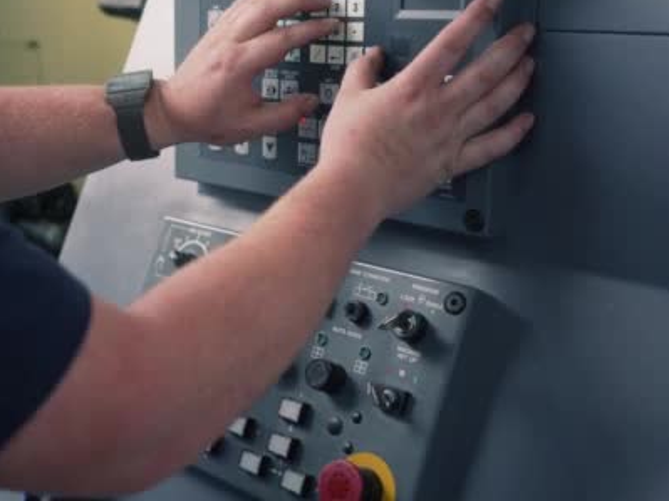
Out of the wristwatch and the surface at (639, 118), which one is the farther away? Comparing the wristwatch with the surface at (639, 118), the object at greater depth is the wristwatch.
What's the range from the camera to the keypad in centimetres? From where the picture was taken, the keypad is about 119.0 cm away.
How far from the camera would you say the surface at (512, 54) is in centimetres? The surface at (512, 54) has a depth from the camera of 106.1 cm.
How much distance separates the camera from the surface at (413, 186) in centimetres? From the look of it, the surface at (413, 186) is 105.9 cm from the camera.
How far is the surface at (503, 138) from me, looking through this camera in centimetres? The surface at (503, 138) has a depth from the camera of 108.3 cm.
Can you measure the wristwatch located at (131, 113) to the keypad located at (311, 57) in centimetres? The actual distance between the wristwatch located at (131, 113) and the keypad located at (311, 57) is close to 14.7 cm.
